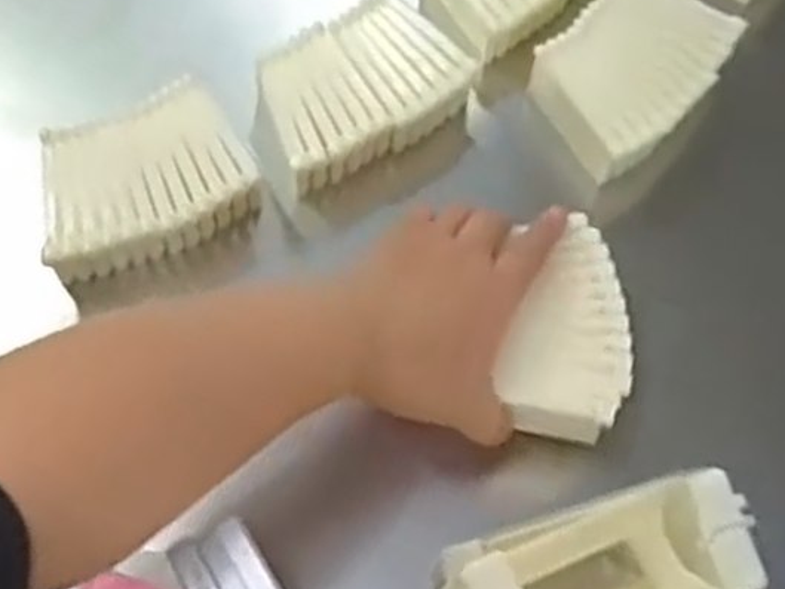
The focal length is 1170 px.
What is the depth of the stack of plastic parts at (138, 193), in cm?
63.5
